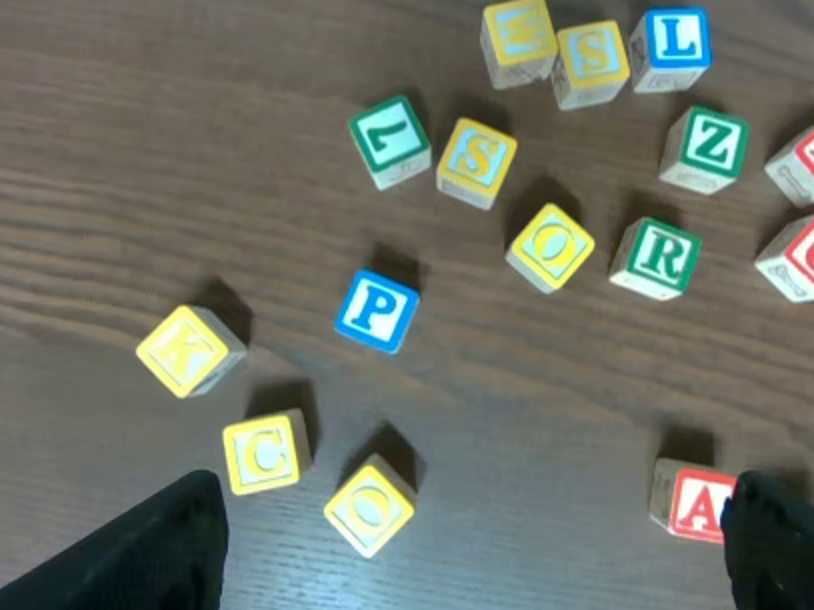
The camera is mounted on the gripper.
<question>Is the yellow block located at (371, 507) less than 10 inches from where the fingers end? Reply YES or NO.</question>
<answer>YES</answer>
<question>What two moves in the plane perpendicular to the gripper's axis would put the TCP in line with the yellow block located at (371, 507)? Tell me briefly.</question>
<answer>It's 1.7 inches left and 5.6 inches down.</answer>
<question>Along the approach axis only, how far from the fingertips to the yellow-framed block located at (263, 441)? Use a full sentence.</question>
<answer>The approach-axis offset between the TCP and the yellow-framed block located at (263, 441) is 6.0 inches.</answer>
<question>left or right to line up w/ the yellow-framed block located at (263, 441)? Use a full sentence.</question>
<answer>To line up with the yellow-framed block located at (263, 441), the gripper must shift left.</answer>
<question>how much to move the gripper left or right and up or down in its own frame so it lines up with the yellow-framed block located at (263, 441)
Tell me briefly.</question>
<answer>Go 3.6 inches left and 4.6 inches down.</answer>
